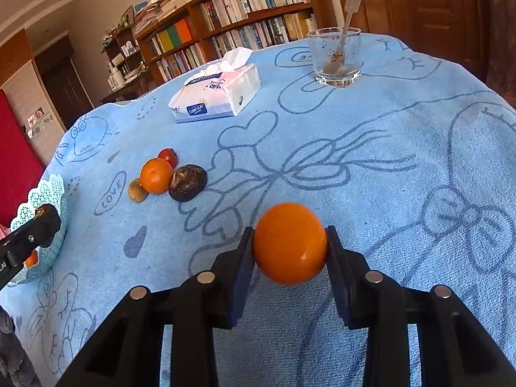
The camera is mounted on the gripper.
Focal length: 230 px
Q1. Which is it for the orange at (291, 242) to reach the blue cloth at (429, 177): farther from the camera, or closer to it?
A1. farther

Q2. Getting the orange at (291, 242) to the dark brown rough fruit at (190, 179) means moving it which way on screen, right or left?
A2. left

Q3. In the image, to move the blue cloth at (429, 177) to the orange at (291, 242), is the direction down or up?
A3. down

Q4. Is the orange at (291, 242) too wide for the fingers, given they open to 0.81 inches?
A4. yes

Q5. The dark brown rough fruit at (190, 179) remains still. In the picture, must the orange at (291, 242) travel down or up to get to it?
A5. up

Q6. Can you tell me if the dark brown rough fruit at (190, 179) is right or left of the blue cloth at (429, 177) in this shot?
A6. left

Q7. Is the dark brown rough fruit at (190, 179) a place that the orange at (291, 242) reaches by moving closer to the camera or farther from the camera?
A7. farther

